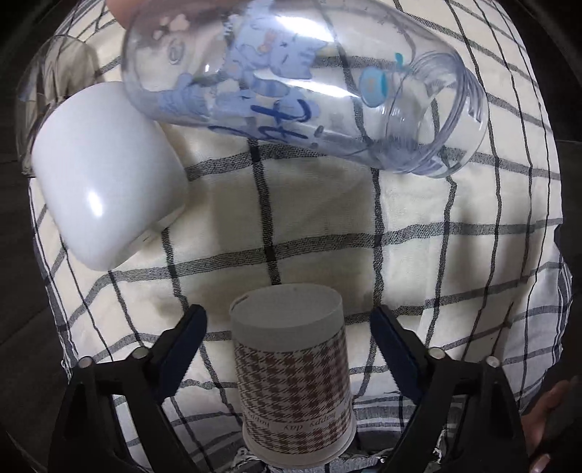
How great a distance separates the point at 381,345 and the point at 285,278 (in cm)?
6.3

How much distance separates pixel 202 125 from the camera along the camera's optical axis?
6.3cm

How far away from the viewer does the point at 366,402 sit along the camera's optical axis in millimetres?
161

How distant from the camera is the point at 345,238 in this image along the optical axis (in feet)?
0.377

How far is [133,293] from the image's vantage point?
12.6cm

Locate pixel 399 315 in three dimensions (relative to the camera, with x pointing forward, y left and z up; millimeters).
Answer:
(129, -73, -45)

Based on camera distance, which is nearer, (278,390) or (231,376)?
(278,390)

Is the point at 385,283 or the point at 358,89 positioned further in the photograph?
the point at 385,283

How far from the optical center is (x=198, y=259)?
119 mm

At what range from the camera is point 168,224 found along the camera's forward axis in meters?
0.107

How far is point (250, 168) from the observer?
0.345 feet

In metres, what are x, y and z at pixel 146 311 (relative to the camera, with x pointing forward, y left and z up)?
(0.130, 0.100, -0.046)

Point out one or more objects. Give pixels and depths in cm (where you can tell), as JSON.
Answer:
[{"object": "clear glass", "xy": [54, 90]}, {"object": "clear printed bottle", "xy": [291, 83]}, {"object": "white cup", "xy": [105, 181], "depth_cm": 5.3}, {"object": "paper cup", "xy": [295, 367], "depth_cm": 7.3}, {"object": "checked cloth", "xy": [291, 225], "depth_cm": 11.3}]

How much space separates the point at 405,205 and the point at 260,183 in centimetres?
7.8

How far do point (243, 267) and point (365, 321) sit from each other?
0.083 m

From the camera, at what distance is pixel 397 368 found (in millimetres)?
78

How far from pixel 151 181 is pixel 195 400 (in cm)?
19.2

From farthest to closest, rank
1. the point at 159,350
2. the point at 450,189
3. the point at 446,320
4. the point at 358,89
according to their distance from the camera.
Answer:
the point at 446,320 > the point at 450,189 > the point at 159,350 > the point at 358,89
